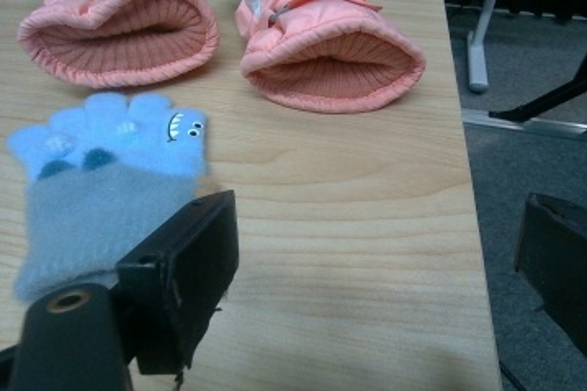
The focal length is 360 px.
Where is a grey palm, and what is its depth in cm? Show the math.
Position in the image: (103, 223)
Endpoints: (26, 199), (193, 189)
Apparent span = √((193 − 26)² + (199 − 189)²) = 167 px
True span ≈ 6.4 cm
Depth = focal length × true span ÷ apparent span = 360 × 6.4 ÷ 167 = 13.8 cm
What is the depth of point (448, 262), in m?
0.140
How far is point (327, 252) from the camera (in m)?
0.141
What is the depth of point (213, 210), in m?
0.083
